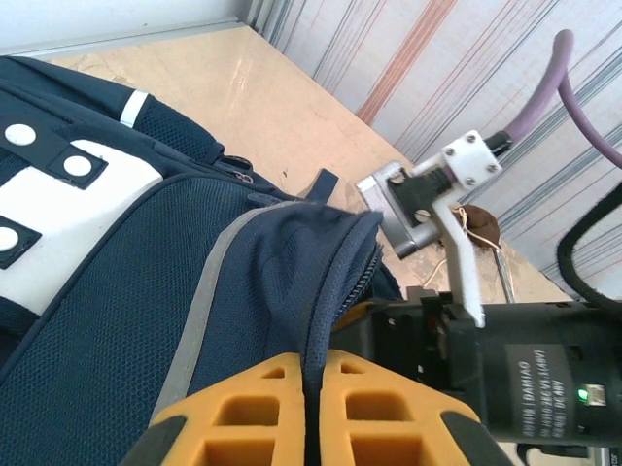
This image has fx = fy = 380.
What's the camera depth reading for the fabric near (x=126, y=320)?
The camera is 17.2cm from the fabric near (x=126, y=320).

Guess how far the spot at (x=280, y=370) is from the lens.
Its depth is about 8.1cm.

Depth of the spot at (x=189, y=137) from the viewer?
I'd estimate 29.0cm.

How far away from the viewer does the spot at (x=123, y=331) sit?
I'd estimate 16.9cm.

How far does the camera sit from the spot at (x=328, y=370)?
The camera is 8.0cm from the spot at (x=328, y=370).

